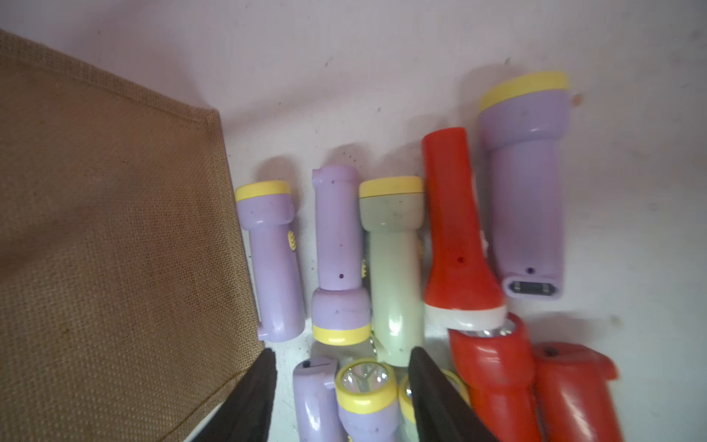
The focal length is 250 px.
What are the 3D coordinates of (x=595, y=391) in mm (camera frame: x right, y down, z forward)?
(144, 91, 141)

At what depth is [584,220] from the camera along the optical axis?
0.166 m

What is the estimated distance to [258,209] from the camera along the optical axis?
0.194 metres

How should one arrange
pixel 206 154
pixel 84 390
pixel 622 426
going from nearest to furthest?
1. pixel 84 390
2. pixel 622 426
3. pixel 206 154

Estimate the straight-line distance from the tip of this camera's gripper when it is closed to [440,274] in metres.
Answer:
0.092

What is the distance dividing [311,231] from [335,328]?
0.275ft

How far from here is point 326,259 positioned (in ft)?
0.594

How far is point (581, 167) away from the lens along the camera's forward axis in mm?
167

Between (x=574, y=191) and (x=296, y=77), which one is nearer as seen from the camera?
(x=574, y=191)

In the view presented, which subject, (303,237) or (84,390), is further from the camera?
(303,237)

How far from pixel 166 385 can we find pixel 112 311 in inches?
2.43

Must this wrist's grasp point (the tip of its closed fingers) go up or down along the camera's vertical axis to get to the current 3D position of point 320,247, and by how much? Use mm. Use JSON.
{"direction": "up", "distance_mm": 32}

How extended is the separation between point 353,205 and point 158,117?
173 mm

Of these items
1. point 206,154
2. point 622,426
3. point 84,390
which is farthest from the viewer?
point 206,154

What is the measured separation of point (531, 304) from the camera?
0.576 ft

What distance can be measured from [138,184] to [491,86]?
267 millimetres

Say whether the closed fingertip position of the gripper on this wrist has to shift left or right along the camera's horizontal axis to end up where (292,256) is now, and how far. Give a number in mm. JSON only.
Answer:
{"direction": "left", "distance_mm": 43}

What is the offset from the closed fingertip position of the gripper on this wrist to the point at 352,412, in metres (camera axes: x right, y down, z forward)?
(0.006, 0.070, 0.072)

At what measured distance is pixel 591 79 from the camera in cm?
16.6

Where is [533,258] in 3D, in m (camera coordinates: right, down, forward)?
(0.112, 0.020, 0.145)

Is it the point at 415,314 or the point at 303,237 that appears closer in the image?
the point at 415,314

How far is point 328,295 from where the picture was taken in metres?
0.177

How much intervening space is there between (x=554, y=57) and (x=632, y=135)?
0.069m

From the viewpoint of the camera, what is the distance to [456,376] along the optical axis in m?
0.169

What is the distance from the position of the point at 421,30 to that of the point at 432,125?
0.072m

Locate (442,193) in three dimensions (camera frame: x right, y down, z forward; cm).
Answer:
(6.5, -1.7, 16.2)

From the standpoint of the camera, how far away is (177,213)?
20.3 cm
